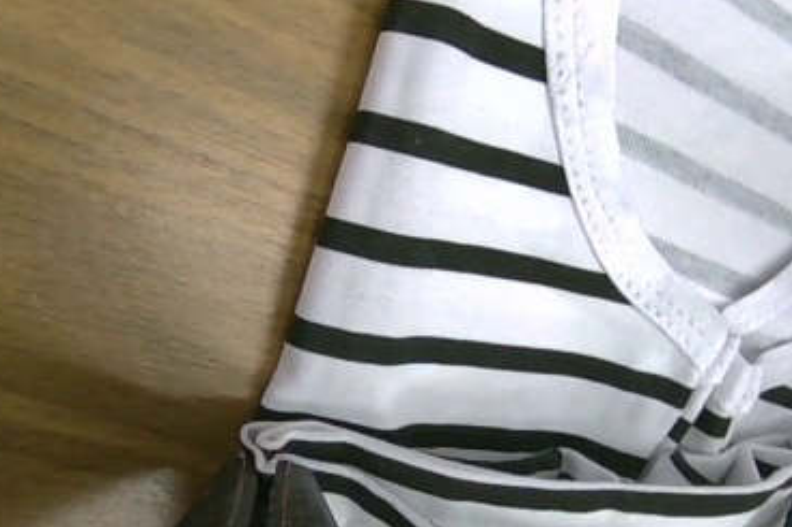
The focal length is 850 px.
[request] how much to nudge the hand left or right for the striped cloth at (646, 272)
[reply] It comes to 0.080 m right.
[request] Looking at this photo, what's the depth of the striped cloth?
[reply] It's roughly 0.179 m from the lens.
